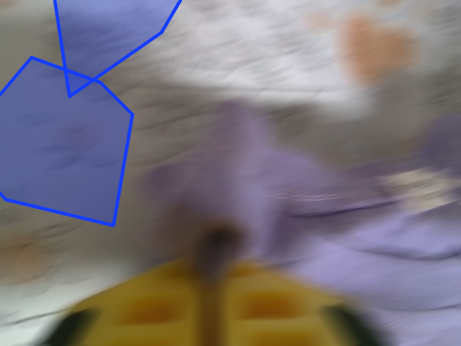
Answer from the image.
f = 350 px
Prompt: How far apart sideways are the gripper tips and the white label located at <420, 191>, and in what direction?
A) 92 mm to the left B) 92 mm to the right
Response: B

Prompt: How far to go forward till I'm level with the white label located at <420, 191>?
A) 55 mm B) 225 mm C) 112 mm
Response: A

